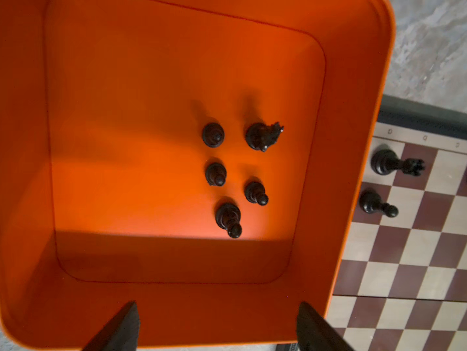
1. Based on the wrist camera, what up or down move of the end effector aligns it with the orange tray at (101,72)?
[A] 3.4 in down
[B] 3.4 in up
[B] 3.4 in up
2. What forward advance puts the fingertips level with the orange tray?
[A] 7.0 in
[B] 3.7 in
[B] 3.7 in
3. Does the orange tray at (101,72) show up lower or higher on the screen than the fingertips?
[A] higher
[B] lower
[A] higher
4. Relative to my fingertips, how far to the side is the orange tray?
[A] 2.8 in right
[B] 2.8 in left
[B] 2.8 in left
